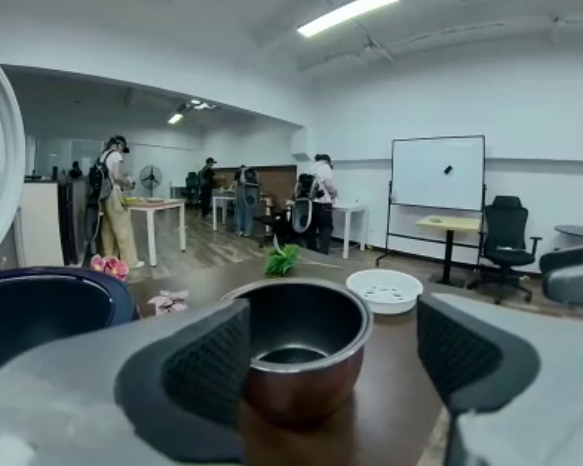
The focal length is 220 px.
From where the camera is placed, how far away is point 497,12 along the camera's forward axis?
1003 mm

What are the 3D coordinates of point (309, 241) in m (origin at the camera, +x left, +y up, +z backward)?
(-0.245, -0.119, -3.162)

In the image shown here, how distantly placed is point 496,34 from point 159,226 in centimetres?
639.1

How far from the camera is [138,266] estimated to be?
2499mm

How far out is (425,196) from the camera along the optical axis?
2.429 metres

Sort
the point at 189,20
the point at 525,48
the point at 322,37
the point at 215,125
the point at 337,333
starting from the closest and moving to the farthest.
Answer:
1. the point at 337,333
2. the point at 525,48
3. the point at 189,20
4. the point at 322,37
5. the point at 215,125

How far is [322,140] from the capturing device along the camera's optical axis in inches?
141.76

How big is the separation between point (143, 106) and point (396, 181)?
19.539 feet

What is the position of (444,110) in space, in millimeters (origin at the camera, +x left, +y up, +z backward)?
(-1896, 1497, -2107)

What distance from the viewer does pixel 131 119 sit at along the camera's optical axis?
4564 millimetres

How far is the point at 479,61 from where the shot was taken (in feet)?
5.222

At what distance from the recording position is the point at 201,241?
3.756m

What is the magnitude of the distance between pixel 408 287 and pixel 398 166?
246.0 cm

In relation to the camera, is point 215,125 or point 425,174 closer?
point 425,174

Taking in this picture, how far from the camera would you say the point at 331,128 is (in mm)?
3415

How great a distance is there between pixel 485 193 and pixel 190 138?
255.18 inches

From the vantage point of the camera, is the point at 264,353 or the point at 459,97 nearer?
the point at 264,353

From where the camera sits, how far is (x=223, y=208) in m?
4.999

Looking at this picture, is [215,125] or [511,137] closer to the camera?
[511,137]

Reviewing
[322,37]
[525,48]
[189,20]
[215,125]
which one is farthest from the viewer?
[215,125]

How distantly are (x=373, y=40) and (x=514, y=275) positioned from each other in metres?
3.457

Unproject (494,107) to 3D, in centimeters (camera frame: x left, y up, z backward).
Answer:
(-233.4, 138.2, -166.0)

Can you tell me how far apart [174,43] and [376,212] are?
3.606 meters
